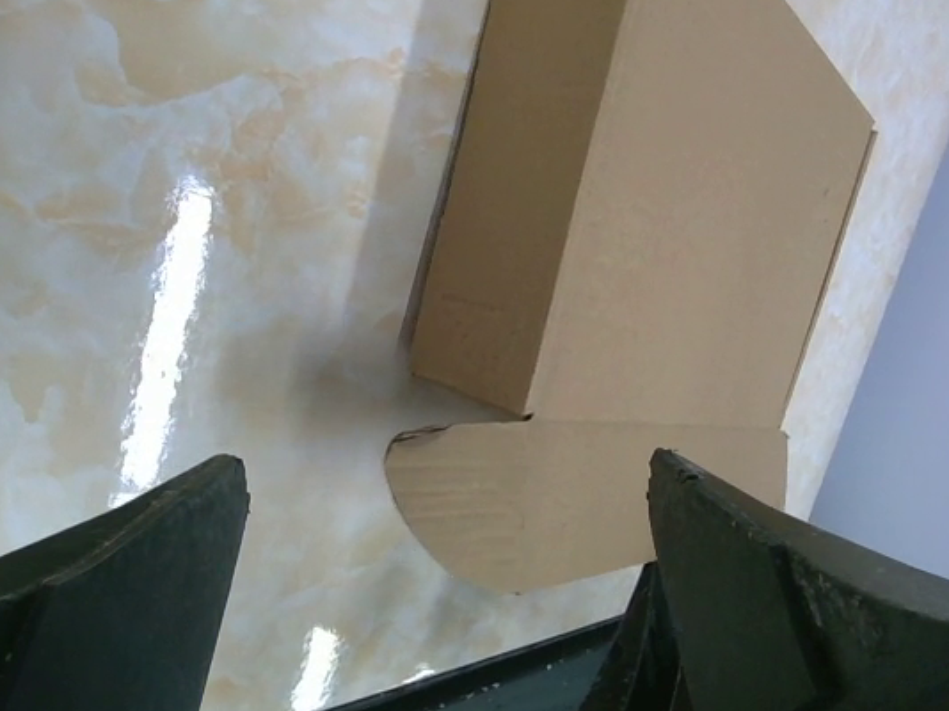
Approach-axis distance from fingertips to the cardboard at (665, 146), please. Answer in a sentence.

I'd say 15.1 cm.

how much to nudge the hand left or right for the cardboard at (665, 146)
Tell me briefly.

8.2 cm to the right, approximately.

